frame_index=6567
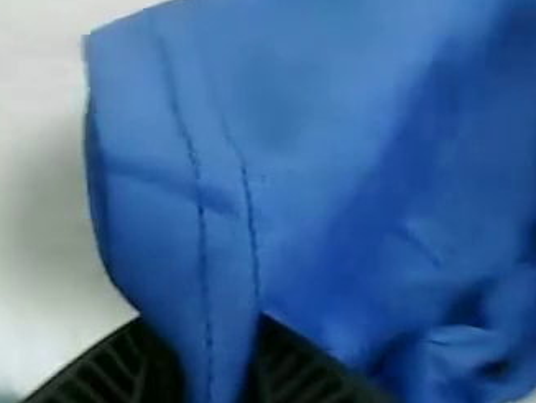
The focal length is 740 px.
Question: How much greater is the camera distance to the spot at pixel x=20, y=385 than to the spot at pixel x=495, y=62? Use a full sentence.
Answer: The distance from the camera to the spot at pixel x=20, y=385 exceeds that to the spot at pixel x=495, y=62 by 1.7 in.

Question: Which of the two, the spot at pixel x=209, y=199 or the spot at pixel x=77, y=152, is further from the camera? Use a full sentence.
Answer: Seen from the camera, of the spot at pixel x=209, y=199 and the spot at pixel x=77, y=152 the further one is the spot at pixel x=77, y=152.

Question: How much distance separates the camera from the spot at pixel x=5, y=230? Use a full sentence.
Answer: From where the picture was taken, the spot at pixel x=5, y=230 is about 8.8 in away.

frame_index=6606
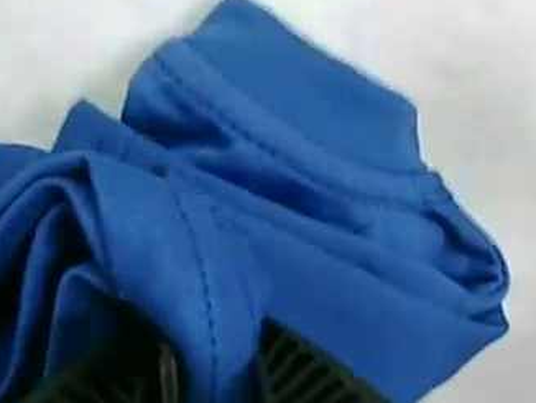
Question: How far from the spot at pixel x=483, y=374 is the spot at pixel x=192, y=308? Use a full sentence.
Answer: Measured in 3D, the distance from the spot at pixel x=192, y=308 to the spot at pixel x=483, y=374 is 4.5 in.

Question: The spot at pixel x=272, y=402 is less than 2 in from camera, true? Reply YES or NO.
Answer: NO

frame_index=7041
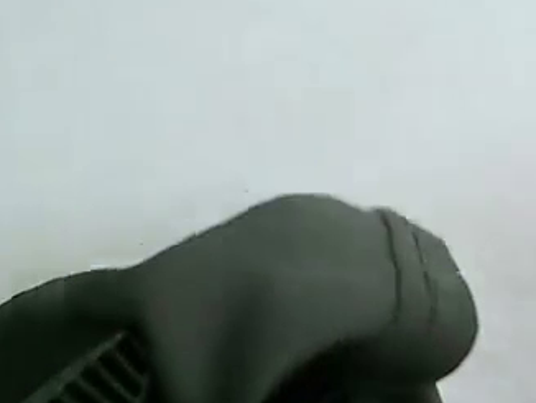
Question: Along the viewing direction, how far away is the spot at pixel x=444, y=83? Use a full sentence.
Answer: The camera is separated from the spot at pixel x=444, y=83 by 14.3 in.

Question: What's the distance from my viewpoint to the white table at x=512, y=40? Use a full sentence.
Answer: The white table at x=512, y=40 has a depth from the camera of 14.2 in.

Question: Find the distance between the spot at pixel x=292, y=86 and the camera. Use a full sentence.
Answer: Along the camera's viewing axis, the spot at pixel x=292, y=86 is 14.9 in out.

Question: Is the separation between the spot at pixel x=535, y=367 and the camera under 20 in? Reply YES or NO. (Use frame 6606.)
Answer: YES

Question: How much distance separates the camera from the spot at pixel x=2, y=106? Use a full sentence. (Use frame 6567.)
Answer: In camera coordinates, the spot at pixel x=2, y=106 has a depth of 8.4 in.

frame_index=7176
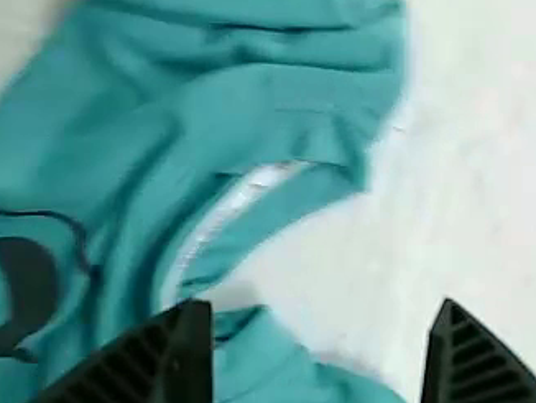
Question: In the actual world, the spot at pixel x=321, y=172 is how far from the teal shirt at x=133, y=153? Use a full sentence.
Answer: The real-world distance between the spot at pixel x=321, y=172 and the teal shirt at x=133, y=153 is approximately 2.5 in.

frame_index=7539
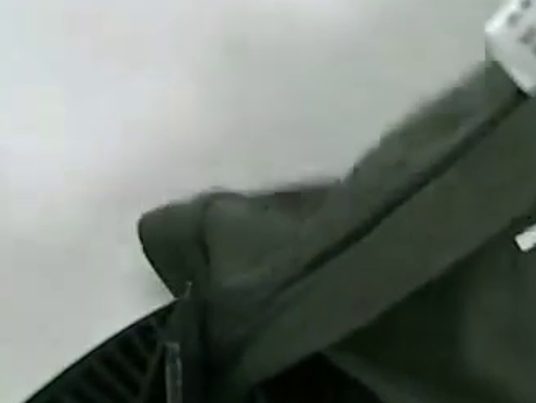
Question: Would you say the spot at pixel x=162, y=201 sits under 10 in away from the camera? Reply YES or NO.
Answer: YES

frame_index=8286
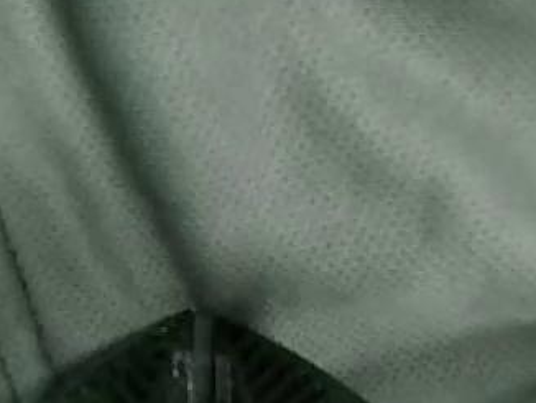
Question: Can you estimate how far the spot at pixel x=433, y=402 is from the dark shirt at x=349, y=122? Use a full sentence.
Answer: The segment joining the dark shirt at x=349, y=122 and the spot at pixel x=433, y=402 has a length of 2.3 in.

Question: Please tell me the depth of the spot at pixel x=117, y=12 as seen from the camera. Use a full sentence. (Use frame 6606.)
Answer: From where the picture was taken, the spot at pixel x=117, y=12 is about 7.1 in away.

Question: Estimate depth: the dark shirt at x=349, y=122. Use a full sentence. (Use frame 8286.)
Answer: The dark shirt at x=349, y=122 has a depth from the camera of 4.6 in.

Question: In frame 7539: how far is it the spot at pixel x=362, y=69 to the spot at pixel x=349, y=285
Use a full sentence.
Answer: The spot at pixel x=362, y=69 and the spot at pixel x=349, y=285 are 2.5 in apart.

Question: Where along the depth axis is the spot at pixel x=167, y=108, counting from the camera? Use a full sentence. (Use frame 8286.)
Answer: The spot at pixel x=167, y=108 is at a depth of 4.5 in.

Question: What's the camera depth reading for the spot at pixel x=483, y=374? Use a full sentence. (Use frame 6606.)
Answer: From where the picture was taken, the spot at pixel x=483, y=374 is about 8.0 in away.

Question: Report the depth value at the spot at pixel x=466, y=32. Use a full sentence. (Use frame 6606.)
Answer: The z-distance from the camera to the spot at pixel x=466, y=32 is 7.2 in.

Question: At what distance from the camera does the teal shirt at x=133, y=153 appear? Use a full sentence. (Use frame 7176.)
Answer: Along the camera's viewing axis, the teal shirt at x=133, y=153 is 9.6 in out.

